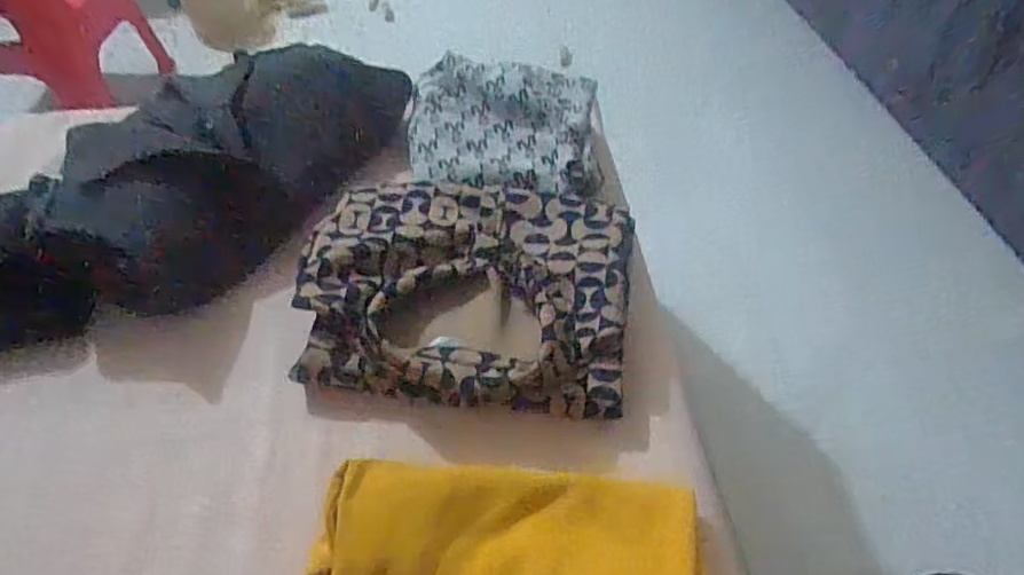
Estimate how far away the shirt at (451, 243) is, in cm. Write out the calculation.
Edge pixels: (296, 277), (627, 311)
Physical size ≈ 35.8 cm
Size in pixels = √((627 - 296)² + (311 - 277)²) = 333 px
Focal length ≈ 660 px
Depth = focal length · physical size / size in pixels = 660 · 35.8 / 333 = 71.0 cm
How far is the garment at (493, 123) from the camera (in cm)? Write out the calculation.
Edge pixels: (410, 113), (591, 134)
Physical size ≈ 23.4 cm
Size in pixels = √((591 - 410)² + (134 - 113)²) = 182 px
Depth = focal length · physical size / size in pixels = 660 · 23.4 / 182 = 84.9 cm
